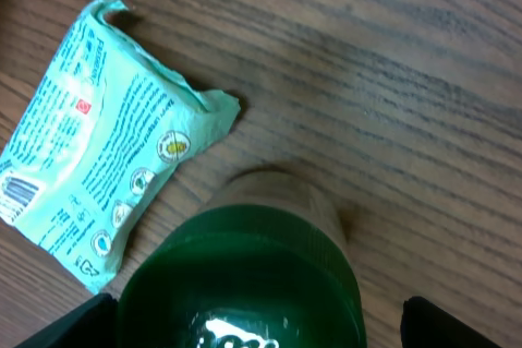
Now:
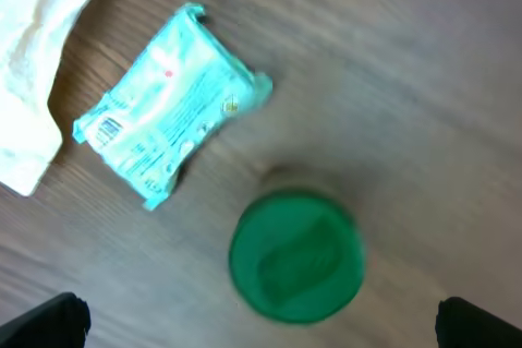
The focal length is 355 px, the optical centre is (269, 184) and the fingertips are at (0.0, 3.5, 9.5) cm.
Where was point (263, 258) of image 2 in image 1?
out of view
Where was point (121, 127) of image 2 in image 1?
[34, 187]
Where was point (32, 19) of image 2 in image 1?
out of view
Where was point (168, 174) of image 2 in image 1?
[102, 250]
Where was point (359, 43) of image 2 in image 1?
[362, 26]
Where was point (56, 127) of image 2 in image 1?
out of view
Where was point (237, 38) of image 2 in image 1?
[182, 41]
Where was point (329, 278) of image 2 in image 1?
out of view
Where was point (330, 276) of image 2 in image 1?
out of view
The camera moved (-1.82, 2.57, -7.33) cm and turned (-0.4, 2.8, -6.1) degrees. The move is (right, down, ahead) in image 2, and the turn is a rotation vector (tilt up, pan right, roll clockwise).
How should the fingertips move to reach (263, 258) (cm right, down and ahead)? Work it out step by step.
Same point in image 1: out of view, so can't triangulate
Depth ≈ 16.5 cm
Right of the camera = (x − centre x) × depth / focal length = (263 − 269) × 16.5 / 355 = -0.3 cm
Down from the camera = (y − centre y) × depth / focal length = (258 − 184) × 16.5 / 355 = 3.4 cm
From the fingertips = (right, down, depth) − fingertips = (-0.3, 3.4, 16.5) − (0.0, 3.5, 9.5) = (-0.3, -0.1, 7.0) cm
Would closing now pinch that exact spot? no
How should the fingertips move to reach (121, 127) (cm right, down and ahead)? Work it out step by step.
Same point in image 1: (34, 187)
Lens distortion: small
Without the rotation = (34, 187) rotated by (0.4, -2.8, 6.1) degrees = (9, 158)
Parallax in x = 9 − 121 = -112 px
Pixels from centre = 9 − 269 = -260 px
Depth = (focal length × move right − pixels from centre × move ahead) / parallax = (355 × (-1.82) − (-260) × (-7.33)) / (-112) = (-646.1 − 1905.8) / (-112) = -2551.9 / (-112) = 22.8 cm
Right of the camera = (x − centre x) × depth / focal length = (121 − 269) × 22.8 / 355 = -9.5 cm
Down from the camera = (y − centre y) × depth / focal length = (127 − 184) × 22.8 / 355 = -3.7 cm
From the fingertips = (right, down, depth) − fingertips = (-9.5, -3.7, 22.8) − (0.0, 3.5, 9.5) = (-9.5, -7.2, 13.3) cm
Would closing now pinch that exact spot? no
